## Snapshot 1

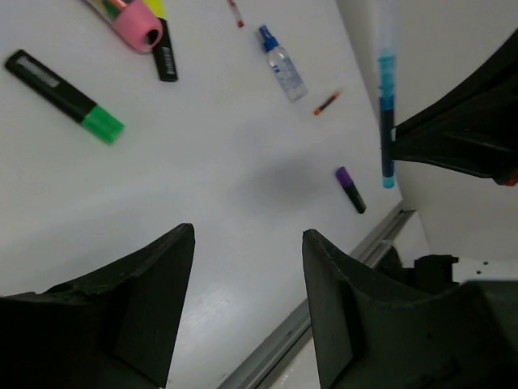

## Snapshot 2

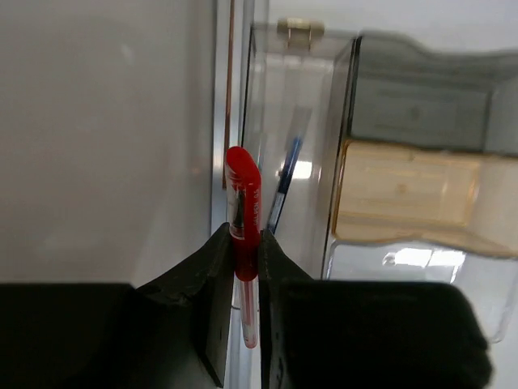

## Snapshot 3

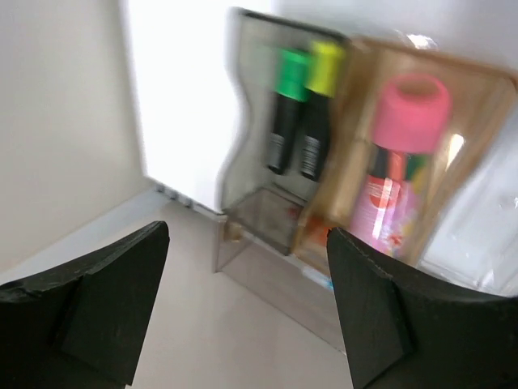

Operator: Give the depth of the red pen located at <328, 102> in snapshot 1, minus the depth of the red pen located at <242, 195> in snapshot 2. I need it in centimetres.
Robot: 52.2 cm
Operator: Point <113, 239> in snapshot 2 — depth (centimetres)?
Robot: ~32.3 cm
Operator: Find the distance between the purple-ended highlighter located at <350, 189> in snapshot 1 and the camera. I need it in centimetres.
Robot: ~61.2 cm
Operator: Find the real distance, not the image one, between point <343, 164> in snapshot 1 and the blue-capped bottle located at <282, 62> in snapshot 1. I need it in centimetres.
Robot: ~23.0 cm
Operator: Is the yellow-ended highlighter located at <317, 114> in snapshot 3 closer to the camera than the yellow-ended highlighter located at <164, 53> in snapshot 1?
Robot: yes
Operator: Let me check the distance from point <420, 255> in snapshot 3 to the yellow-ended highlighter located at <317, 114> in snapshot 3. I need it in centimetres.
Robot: ~13.2 cm
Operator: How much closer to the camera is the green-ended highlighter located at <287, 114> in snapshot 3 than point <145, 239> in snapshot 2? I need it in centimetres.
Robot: 6.5 cm
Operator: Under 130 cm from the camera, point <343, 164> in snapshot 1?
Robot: yes
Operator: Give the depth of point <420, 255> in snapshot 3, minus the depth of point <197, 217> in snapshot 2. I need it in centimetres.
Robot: -8.0 cm
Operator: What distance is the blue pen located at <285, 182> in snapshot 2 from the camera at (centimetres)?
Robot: ~30.4 cm
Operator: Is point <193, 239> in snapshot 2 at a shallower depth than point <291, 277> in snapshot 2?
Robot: no
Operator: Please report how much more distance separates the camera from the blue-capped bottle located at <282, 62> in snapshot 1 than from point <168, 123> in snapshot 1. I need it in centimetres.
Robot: ~15.0 cm
